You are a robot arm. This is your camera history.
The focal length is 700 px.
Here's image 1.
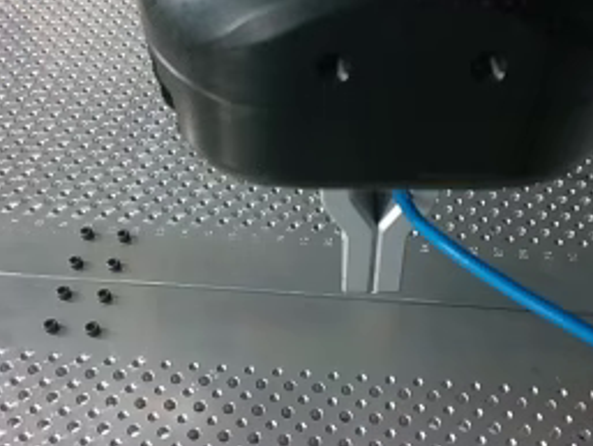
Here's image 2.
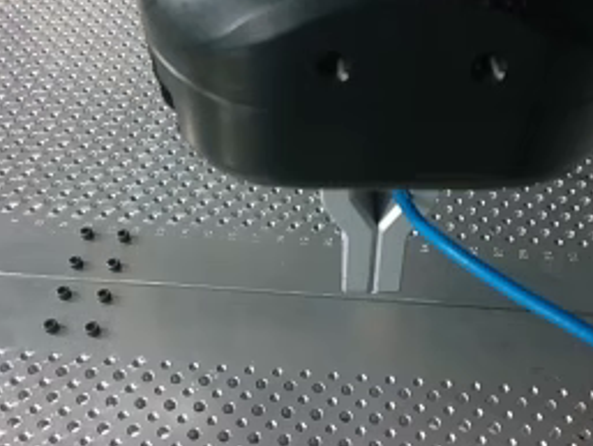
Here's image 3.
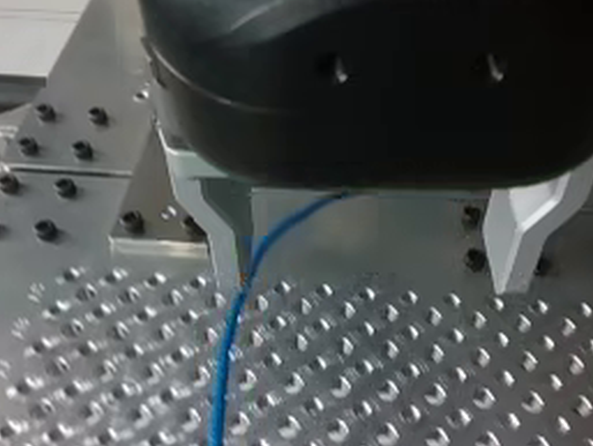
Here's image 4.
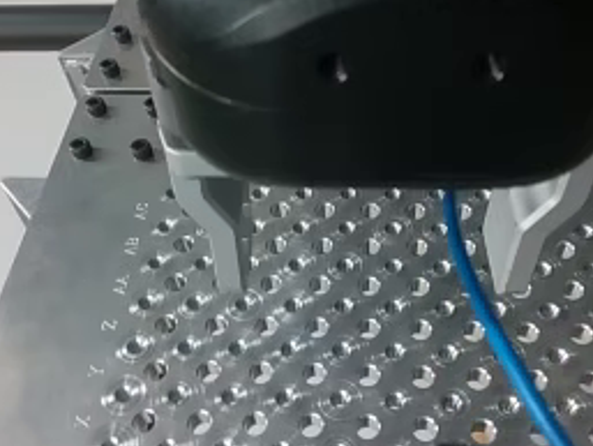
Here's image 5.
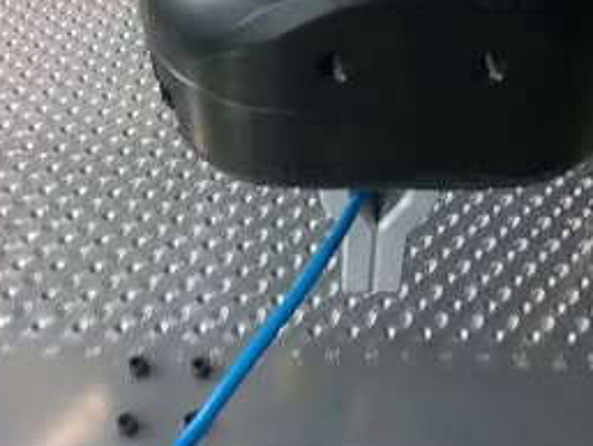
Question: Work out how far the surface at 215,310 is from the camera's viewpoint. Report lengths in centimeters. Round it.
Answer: 38 cm

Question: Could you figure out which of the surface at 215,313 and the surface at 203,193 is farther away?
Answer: the surface at 203,193

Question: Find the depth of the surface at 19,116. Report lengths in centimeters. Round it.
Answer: 48 cm

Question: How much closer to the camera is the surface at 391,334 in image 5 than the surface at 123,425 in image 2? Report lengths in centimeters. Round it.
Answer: 10 cm

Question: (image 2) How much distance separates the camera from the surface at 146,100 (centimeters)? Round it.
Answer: 70 cm

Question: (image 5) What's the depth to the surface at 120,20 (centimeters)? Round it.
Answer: 58 cm

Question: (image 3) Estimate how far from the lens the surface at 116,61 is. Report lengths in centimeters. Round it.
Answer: 46 cm

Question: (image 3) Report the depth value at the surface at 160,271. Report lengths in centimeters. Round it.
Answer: 34 cm

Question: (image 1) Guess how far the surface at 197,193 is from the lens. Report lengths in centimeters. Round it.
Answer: 61 cm

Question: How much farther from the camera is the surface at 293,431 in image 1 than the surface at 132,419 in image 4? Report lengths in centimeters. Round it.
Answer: 21 cm

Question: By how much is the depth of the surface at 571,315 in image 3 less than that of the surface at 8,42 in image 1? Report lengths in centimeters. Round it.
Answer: 44 cm

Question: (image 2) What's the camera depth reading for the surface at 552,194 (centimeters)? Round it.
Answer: 61 cm

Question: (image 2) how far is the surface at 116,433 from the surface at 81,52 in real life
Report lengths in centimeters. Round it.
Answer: 44 cm

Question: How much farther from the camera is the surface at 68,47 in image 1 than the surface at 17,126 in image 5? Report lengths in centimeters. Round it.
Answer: 28 cm

